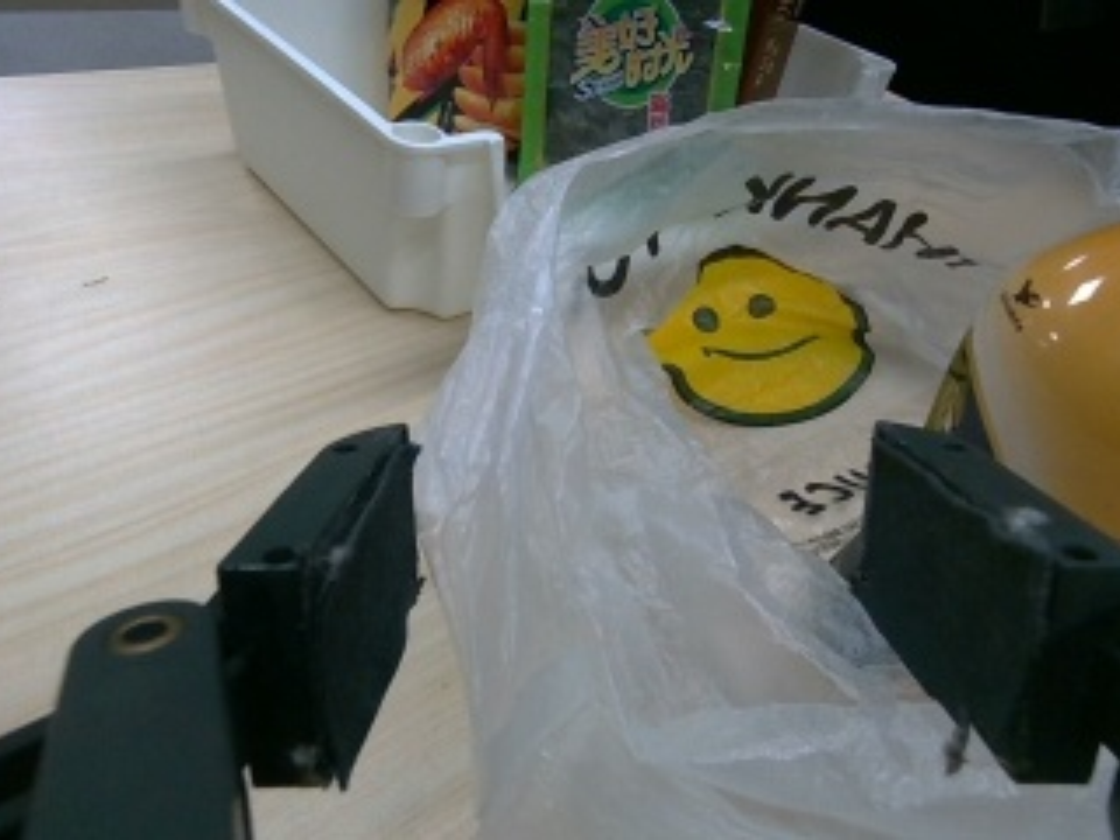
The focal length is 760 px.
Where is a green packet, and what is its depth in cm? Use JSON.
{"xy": [628, 61], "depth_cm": 34.7}
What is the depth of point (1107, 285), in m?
0.118
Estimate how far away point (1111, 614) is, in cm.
6.6
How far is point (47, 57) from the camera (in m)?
1.363
